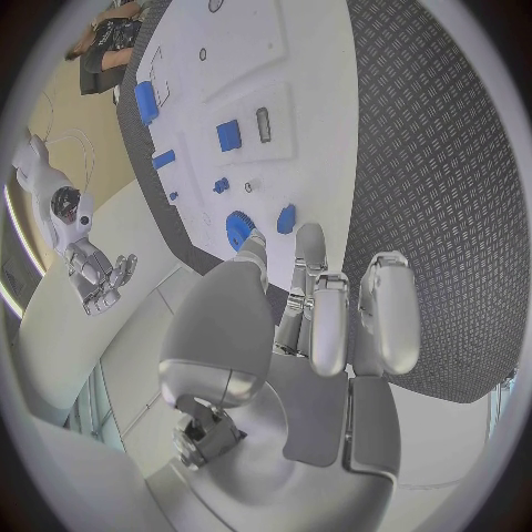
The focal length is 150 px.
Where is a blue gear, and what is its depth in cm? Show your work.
Location: (238, 226)
Opposite edges: (228, 240), (246, 215)
Span in the image = √((246 - 228)² + (240 - 215)²) = 31 px
Physical span ≈ 4.4 cm
Depth = focal length · physical span / span in the image = 150 · 4.4 / 31 = 21.3 cm
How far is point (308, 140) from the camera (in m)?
0.098
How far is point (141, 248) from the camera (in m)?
1.042
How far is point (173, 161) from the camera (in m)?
0.195
